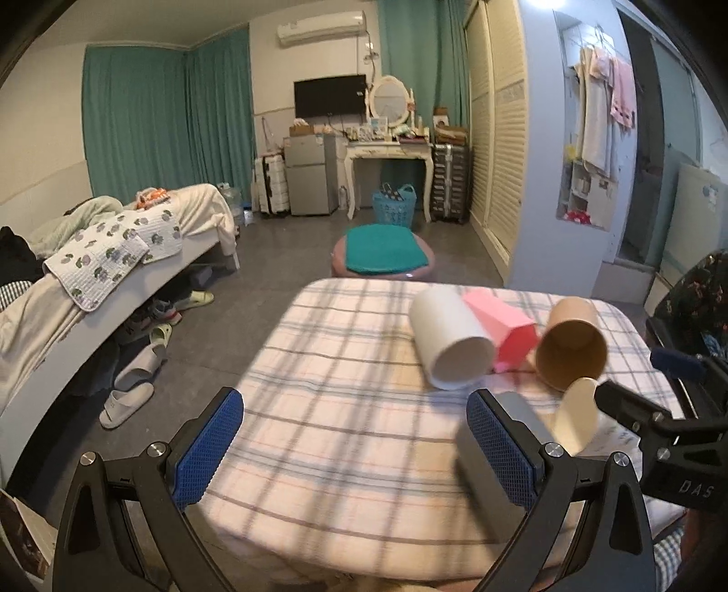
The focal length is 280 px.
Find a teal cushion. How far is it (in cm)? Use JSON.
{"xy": [375, 247], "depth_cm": 68.7}
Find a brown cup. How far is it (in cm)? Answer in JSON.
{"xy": [572, 348], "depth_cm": 27.9}
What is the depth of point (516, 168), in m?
1.173
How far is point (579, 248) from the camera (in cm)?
111.8
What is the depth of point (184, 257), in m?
1.209
